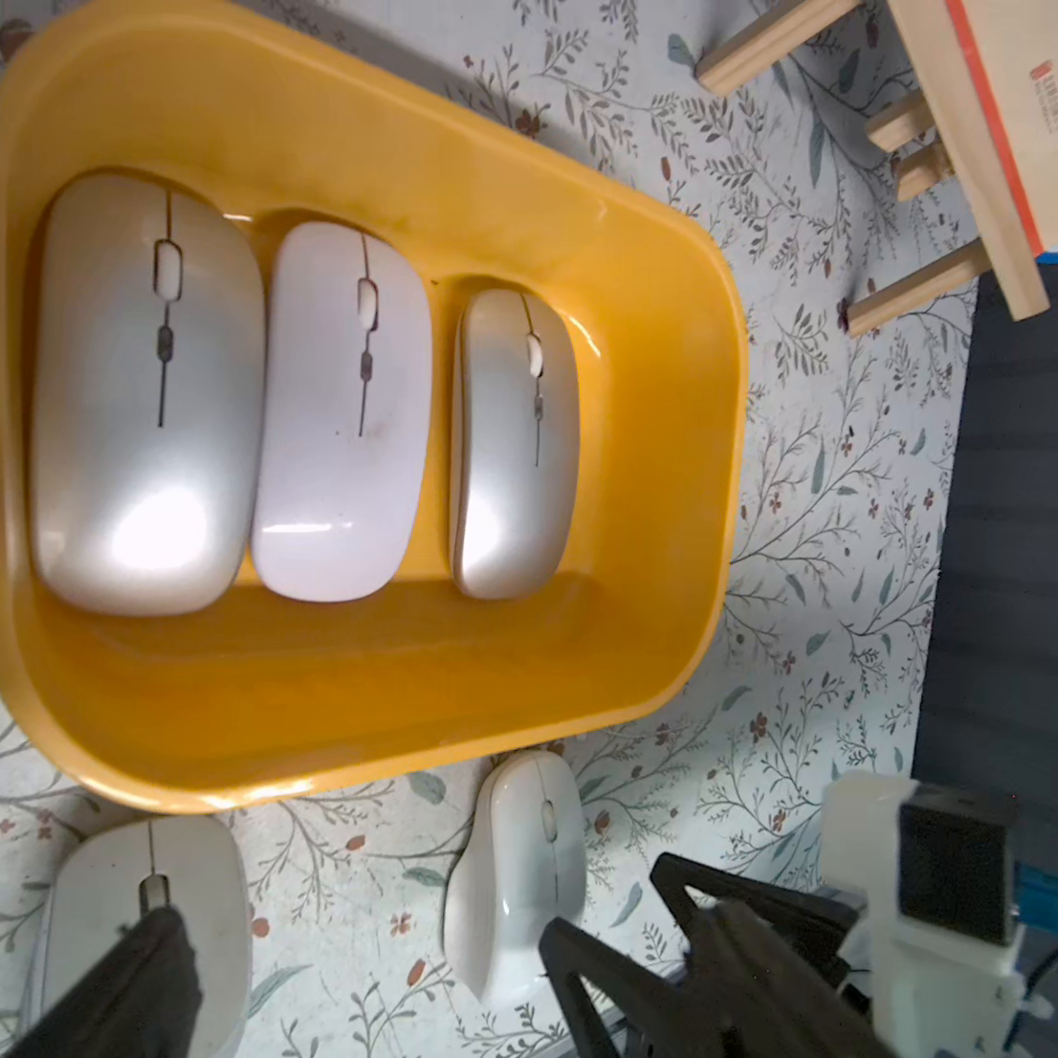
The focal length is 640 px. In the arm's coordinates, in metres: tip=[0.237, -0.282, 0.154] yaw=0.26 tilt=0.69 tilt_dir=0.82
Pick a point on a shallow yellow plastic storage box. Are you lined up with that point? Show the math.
Shallow yellow plastic storage box: at (256, 699)
Where the gripper would land if it went straight down: (252, 758)
Error right in the picture ~ 0.011 m
Error up in the picture ~ 0.004 m
Picture right, in the arm's axes = (cos(yaw), sin(yaw)) = (cos(0.26), sin(0.26)) = (0.966, 0.257)
Picture up, in the arm's axes = (-sin(yaw), cos(yaw)) = (-0.257, 0.966)
Move = error right * picture right + error up * picture up = 0.011 * (0.966, 0.257) + 0.004 * (-0.257, 0.966) = (0.010, 0.007) m
Target = tip + move = (0.237, -0.282) + (0.010, 0.007) = (0.247, -0.275) m
Distance to move = sqrt(0.010**2 + 0.007**2) = 0.012 m
Lined up (within 0.02 m)? 0.012 < 0.02, so yes
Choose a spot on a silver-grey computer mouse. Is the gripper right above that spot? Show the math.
Silver-grey computer mouse: at (147, 400)
Where the gripper would land if it went straight down: (252, 758)
Error right in the picture ~ -0.014 m
Error up in the picture ~ 0.082 m
Picture right, in the arm's axes = (cos(yaw), sin(yaw)) = (cos(0.26), sin(0.26)) = (0.966, 0.257)
Picture up, in the arm's axes = (-sin(yaw), cos(yaw)) = (-0.257, 0.966)
Move = error right * picture right + error up * picture up = -0.014 * (0.966, 0.257) + 0.082 * (-0.257, 0.966) = (-0.035, 0.076) m
Target = tip + move = (0.237, -0.282) + (-0.035, 0.076) = (0.202, -0.206) m
Distance to move = sqrt((-0.035)**2 + 0.076**2) = 0.084 m
Lined up (within 0.02 m)? 0.084 >= 0.02, so no
